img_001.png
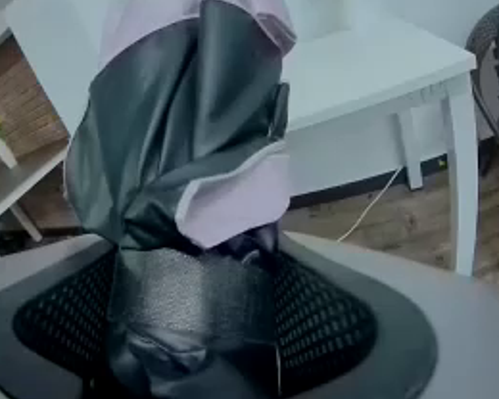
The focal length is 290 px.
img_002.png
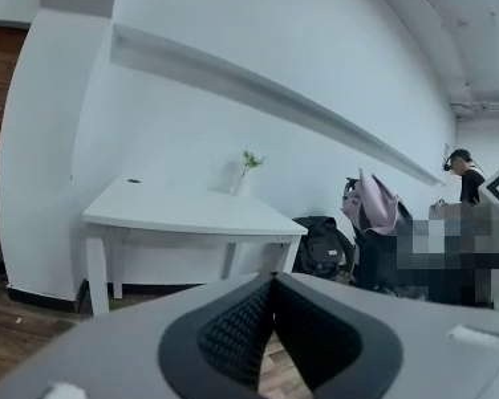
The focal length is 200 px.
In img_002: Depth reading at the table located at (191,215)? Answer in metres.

0.69 m

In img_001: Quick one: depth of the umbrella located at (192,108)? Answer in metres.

0.09 m

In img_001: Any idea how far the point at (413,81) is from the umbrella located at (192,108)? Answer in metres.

0.48 m

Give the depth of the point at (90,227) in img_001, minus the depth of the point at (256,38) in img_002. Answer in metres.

-0.81 m

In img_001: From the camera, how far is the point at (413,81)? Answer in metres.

0.44 m

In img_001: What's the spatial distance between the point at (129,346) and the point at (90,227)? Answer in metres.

0.04 m

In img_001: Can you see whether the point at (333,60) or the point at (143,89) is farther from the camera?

the point at (333,60)

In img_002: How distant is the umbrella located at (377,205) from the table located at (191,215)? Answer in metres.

0.59 m

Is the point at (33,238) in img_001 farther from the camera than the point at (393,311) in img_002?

yes

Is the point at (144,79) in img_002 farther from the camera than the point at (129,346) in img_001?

yes

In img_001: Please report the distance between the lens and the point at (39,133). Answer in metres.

1.45 m

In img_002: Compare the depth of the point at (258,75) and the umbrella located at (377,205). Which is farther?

the point at (258,75)

